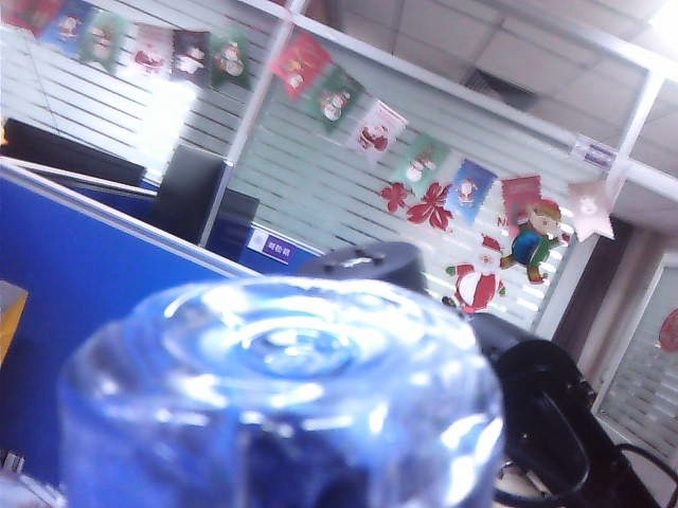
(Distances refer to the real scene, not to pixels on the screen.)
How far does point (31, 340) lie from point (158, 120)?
1402 millimetres

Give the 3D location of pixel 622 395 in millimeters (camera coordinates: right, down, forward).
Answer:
(1479, 756, 2607)

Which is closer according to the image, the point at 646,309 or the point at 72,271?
the point at 72,271

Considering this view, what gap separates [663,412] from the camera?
2227 mm

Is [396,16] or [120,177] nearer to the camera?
[120,177]

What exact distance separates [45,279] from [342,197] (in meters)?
1.287

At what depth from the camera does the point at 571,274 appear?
1.843 m

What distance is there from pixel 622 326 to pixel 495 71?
1782 mm

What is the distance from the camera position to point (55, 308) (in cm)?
72.3

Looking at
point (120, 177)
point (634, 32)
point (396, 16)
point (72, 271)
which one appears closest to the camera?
point (72, 271)

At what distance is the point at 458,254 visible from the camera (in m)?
1.878

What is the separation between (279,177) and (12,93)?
3.675 feet

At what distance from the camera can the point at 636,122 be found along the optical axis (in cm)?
187.0

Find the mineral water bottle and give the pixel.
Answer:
(282,391)

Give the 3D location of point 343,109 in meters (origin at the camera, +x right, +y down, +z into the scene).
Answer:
(-0.017, -0.576, 1.900)

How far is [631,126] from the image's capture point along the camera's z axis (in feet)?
6.142

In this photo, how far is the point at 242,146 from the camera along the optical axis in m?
1.914

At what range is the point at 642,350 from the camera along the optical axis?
2.570 meters
